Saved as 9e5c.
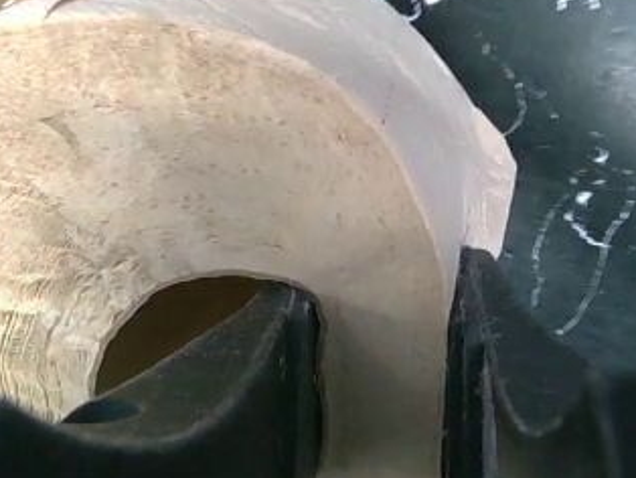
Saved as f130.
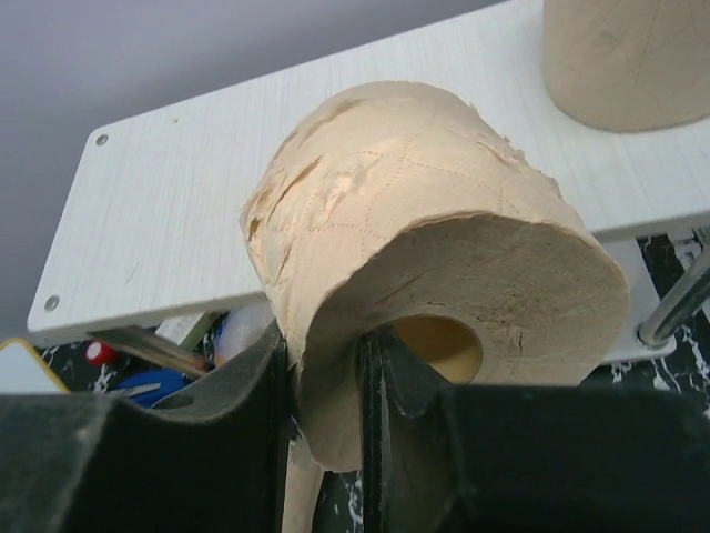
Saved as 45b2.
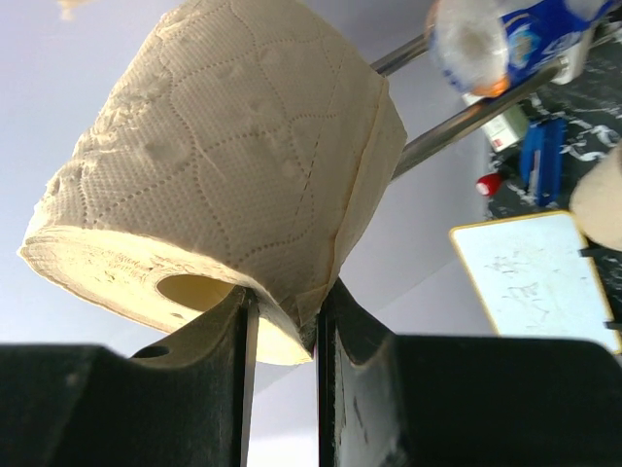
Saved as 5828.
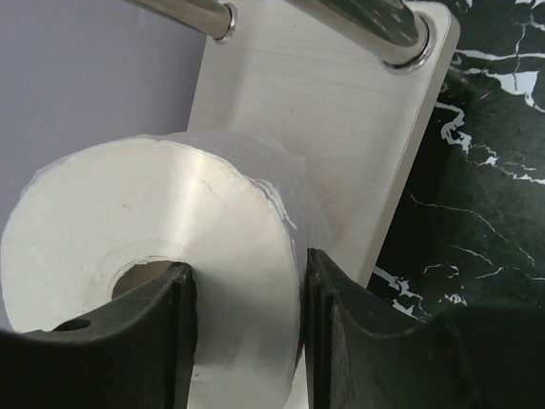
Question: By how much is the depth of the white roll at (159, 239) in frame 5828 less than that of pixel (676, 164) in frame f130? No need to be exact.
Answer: 4 inches

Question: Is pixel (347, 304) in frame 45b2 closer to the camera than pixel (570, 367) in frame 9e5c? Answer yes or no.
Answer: no

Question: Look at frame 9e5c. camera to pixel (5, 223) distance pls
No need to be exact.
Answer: 5 inches

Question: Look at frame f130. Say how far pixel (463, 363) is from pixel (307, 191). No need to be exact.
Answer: 3 inches

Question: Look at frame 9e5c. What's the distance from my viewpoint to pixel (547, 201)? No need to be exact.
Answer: 9 inches

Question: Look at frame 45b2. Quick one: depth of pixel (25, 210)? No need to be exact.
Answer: 18 inches

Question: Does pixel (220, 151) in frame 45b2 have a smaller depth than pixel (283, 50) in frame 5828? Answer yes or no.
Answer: yes

